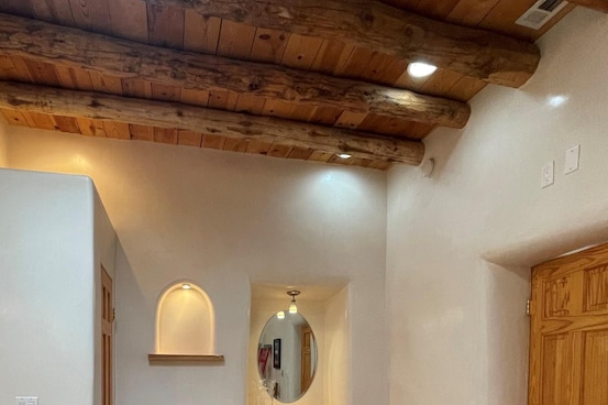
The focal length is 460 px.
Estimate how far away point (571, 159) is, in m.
2.131
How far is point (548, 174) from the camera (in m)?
2.273
